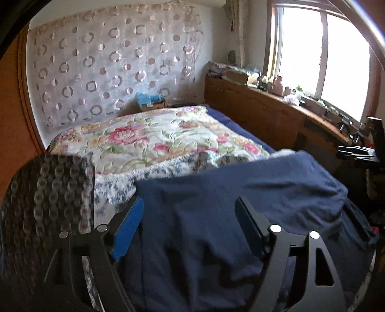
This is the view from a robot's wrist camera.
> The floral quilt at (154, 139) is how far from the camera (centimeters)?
around 88 cm
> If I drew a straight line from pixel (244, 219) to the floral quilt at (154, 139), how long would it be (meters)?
around 0.85 m
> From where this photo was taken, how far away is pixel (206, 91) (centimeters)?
around 202 cm
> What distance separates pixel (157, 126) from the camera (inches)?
around 40 in
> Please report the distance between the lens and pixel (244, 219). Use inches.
around 3 in
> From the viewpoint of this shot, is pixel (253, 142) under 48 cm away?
no
